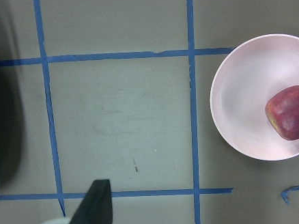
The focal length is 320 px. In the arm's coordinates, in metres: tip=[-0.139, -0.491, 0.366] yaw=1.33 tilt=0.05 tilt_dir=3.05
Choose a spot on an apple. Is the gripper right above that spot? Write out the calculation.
Apple: at (295, 113)
Where the gripper would land: (197, 97)
Error right in the image ≈ 0.132 m
Error up in the image ≈ -0.014 m
Image right, in the arm's axes = (cos(yaw), sin(yaw)) = (cos(1.33), sin(1.33)) = (0.238, 0.971)
Image up, in the arm's axes = (-sin(yaw), cos(yaw)) = (-0.971, 0.238)
Move = error right · image right + error up · image up = 0.132 · (0.238, 0.971) + (-0.014) · (-0.971, 0.238) = (0.045, 0.125) m
New position = tip + move = (-0.139, -0.491) + (0.045, 0.125) = (-0.094, -0.366) m
Length of the move = √(0.045² + 0.125²) = 0.133 m
Lined up (within 0.02 m)? 0.133 ≥ 0.02, so no
